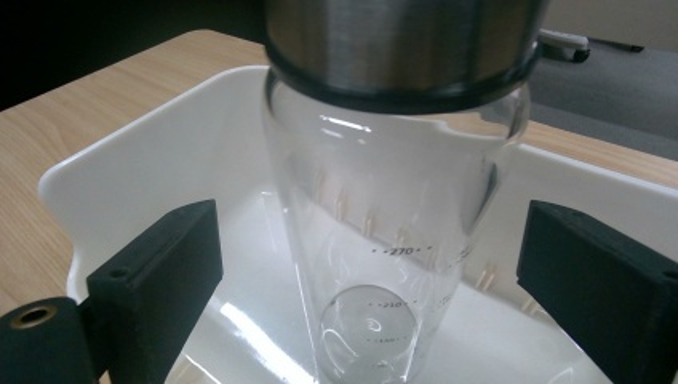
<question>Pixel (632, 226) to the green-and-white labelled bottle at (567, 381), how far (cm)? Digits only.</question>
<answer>Not in view.</answer>
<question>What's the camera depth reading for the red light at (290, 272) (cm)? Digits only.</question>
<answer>Not in frame.</answer>
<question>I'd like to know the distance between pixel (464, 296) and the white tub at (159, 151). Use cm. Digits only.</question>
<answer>17.9</answer>
